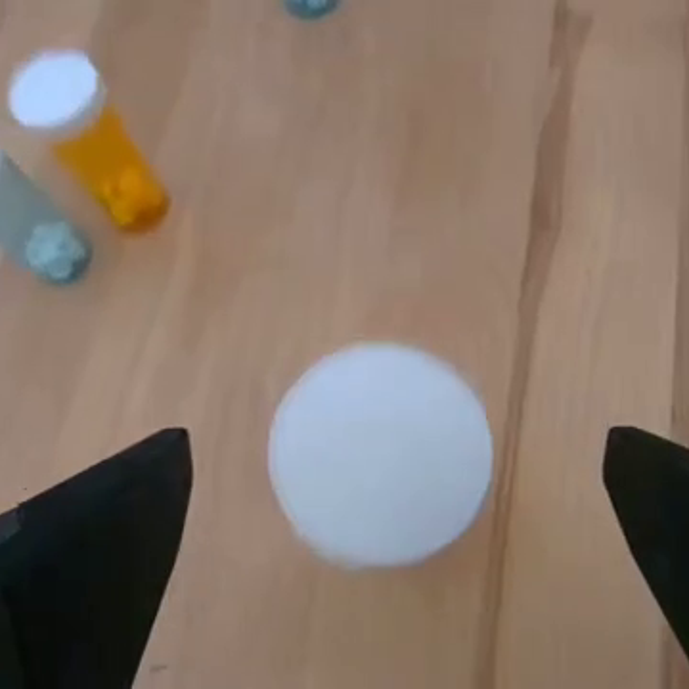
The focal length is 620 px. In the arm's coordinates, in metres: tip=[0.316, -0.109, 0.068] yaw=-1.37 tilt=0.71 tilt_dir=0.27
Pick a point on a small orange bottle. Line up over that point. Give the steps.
Small orange bottle: pixel (58, 92)
Where the gripper would land: (394, 470)
Error right in the image ≈ -0.087 m
Error up in the image ≈ 0.107 m
Image right, in the arm's axes = (cos(yaw), sin(yaw)) = (cos(-1.37), sin(-1.37)) = (0.199, -0.980)
Image up, in the arm's axes = (-sin(yaw), cos(yaw)) = (0.980, 0.199)
Move = error right · image right + error up · image up = -0.087 · (0.199, -0.980) + 0.107 · (0.980, 0.199) = (0.088, 0.107) m
Target = tip + move = (0.316, -0.109) + (0.088, 0.107) = (0.404, -0.002) m
Distance to move = √(0.088² + 0.107²) = 0.139 m
Lined up before moving (within 0.02 m)? 0.139 ≥ 0.02, so no
